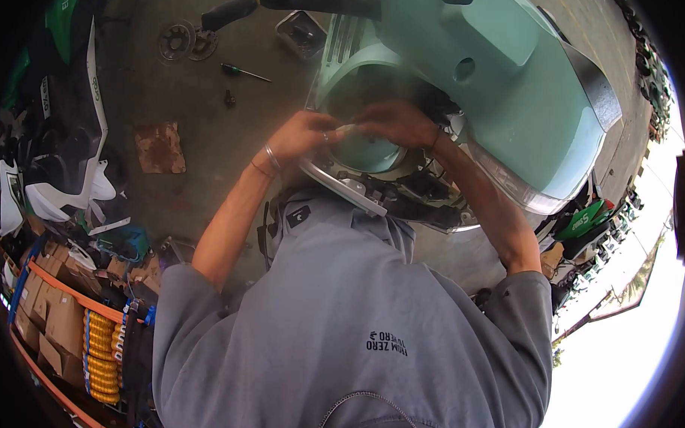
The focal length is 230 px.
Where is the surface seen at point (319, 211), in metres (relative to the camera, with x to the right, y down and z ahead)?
(-0.041, -0.005, 0.420)

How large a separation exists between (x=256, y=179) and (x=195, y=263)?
17.5cm

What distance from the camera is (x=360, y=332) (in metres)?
0.192

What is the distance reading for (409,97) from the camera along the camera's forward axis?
31.8 centimetres

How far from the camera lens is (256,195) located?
1.111 feet

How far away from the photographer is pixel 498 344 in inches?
7.33

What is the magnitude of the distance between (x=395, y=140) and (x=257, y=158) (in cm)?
20.9

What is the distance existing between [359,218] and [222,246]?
25.3 cm

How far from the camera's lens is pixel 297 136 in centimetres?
33.0

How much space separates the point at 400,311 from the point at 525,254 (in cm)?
21.9

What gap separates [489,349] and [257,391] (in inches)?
9.28

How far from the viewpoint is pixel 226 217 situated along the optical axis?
0.323m

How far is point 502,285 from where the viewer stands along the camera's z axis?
25.4cm

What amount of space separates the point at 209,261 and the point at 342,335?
249mm

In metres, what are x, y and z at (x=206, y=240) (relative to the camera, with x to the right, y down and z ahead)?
(-0.216, 0.043, 0.322)

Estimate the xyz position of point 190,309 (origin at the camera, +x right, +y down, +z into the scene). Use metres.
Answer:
(-0.180, 0.115, 0.216)

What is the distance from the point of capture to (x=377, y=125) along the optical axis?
13.45 inches

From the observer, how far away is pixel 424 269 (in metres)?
0.328
